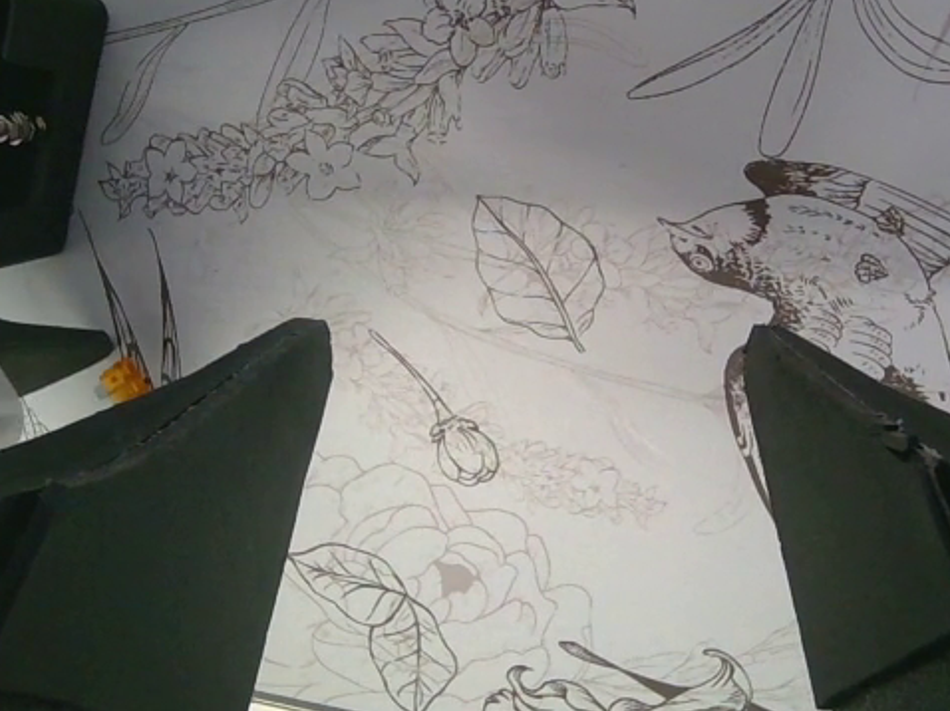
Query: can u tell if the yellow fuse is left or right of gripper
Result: left
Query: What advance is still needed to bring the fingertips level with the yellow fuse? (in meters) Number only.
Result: 0.046
